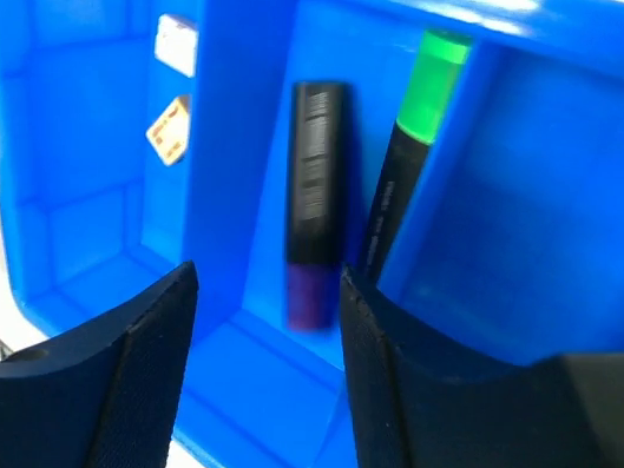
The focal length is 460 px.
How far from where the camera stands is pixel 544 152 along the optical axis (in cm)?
15.8

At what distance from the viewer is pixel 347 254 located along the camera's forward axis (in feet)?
0.689

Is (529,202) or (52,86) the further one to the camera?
(52,86)

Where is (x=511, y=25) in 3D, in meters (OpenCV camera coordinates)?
(0.034, -0.036, 0.079)

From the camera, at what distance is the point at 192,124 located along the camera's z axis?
6.28 inches

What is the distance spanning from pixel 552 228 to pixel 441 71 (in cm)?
7.0

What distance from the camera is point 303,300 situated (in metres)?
0.200

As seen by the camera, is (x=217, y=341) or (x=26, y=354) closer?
(x=26, y=354)

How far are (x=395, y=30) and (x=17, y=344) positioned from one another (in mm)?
511

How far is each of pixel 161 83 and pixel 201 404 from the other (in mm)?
159

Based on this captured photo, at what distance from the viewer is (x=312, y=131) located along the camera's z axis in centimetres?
17.6

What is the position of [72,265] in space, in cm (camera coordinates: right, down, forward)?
(-13.1, 1.7, 24.5)

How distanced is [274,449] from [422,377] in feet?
0.519

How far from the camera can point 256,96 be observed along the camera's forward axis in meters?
0.183

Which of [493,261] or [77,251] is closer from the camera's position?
[493,261]

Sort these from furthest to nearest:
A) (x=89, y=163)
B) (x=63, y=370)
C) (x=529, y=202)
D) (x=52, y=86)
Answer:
1. (x=89, y=163)
2. (x=52, y=86)
3. (x=529, y=202)
4. (x=63, y=370)

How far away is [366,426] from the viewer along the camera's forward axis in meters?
0.104

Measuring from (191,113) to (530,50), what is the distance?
0.365 feet

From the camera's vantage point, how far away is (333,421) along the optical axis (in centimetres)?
19.3

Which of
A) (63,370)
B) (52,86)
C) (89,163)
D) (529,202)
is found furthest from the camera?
(89,163)

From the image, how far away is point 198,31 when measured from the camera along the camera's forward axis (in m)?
0.144

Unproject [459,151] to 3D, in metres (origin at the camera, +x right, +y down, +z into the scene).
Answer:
(0.052, -0.029, 0.164)

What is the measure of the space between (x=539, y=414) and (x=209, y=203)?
0.531 feet
